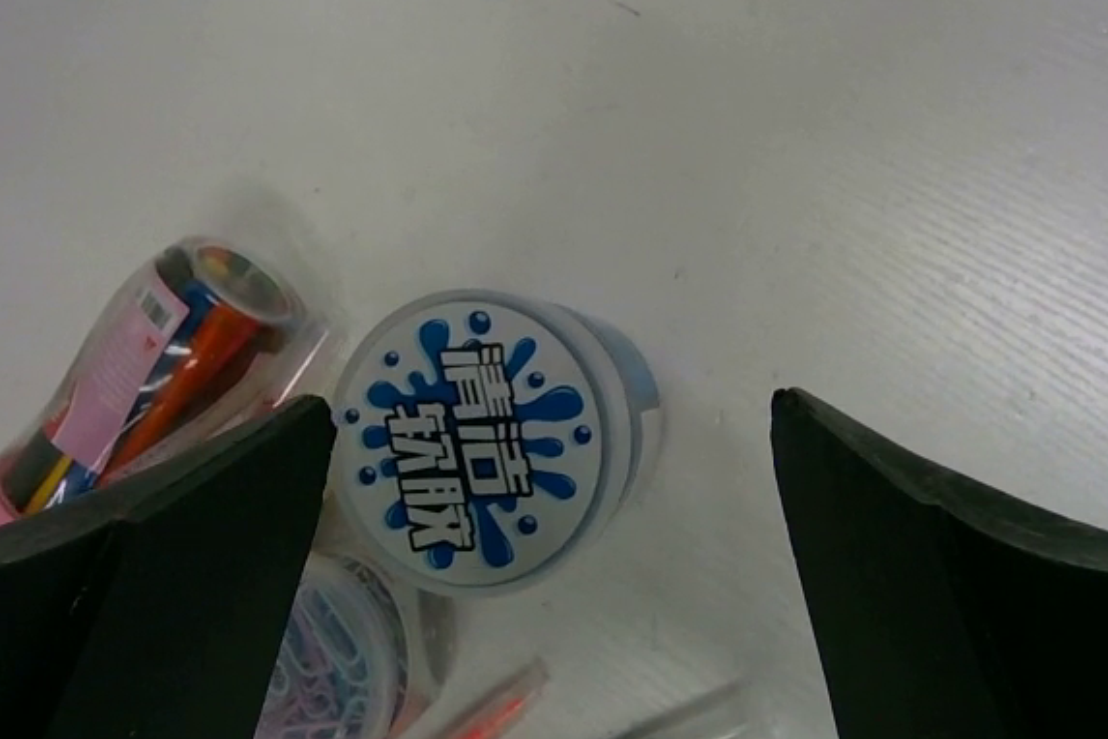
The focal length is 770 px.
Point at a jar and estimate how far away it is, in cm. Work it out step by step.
Pixel: (550, 422)
Edges: (482, 290), (490, 592)
Size in the image = √((490 − 482)² + (592 − 290)²) = 302 px
Real size ≈ 6.1 cm
Distance from the camera = focal length × real size / size in the image = 770 × 6.1 / 302 = 15.6 cm
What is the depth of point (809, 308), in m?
0.209
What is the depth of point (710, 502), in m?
0.211
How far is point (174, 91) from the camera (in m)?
0.267
